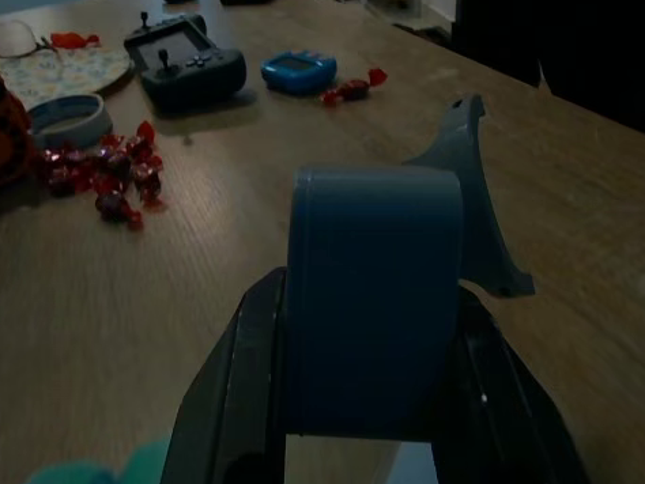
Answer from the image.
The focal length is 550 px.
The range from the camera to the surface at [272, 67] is 0.519 meters.
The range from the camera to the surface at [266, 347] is 0.076 meters.
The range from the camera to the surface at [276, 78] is 0.511 meters.
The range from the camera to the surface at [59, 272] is 0.332 meters.
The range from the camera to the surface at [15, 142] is 0.414 meters.
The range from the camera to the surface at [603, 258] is 0.290 meters.
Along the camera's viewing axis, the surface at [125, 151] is 0.434 meters out.
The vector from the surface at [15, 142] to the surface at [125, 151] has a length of 0.081 meters.
